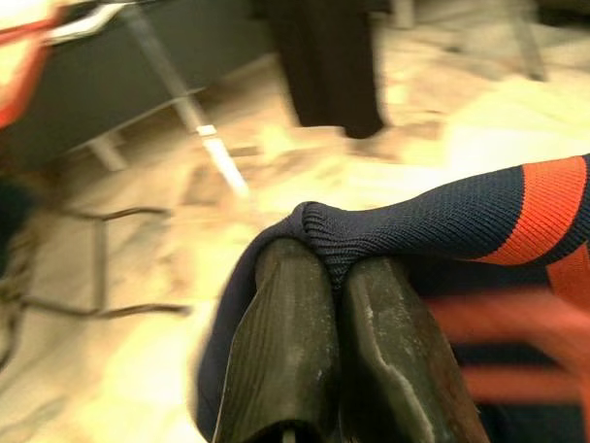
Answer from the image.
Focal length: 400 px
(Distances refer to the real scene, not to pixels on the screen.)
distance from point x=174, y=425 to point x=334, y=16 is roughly 37 in
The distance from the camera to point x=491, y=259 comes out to 3 in.
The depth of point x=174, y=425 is 32 in.
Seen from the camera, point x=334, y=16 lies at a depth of 34 in.
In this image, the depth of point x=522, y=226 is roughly 3 in.
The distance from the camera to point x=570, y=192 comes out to 3 in.
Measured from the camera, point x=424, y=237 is 3 in away.
